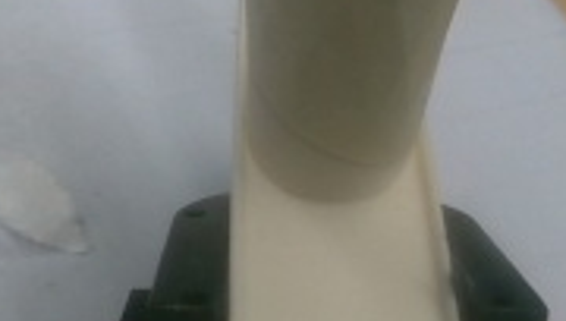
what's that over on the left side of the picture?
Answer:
a pale, torn-looking scrap
I wonder if point <161, 146> is further away from the camera than point <426, 231>. Write 1 for yes and 0 for no.
Answer:
1
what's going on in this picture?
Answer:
a beige cylinder sits against a flat cream piece between two dark gripper fingers, above a pale grey surface with a whitish scrap on it.
In terms of depth, which comes first from the camera: point <23, 89> or point <438, 121>?
Answer:
It's point <23, 89>.
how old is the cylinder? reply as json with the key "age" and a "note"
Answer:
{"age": null, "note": "can't tell its age from a photo"}
How far away from the viewer does the lone scrap located at <23, 202> sit?
Answer:
I'd estimate 17.0 cm.
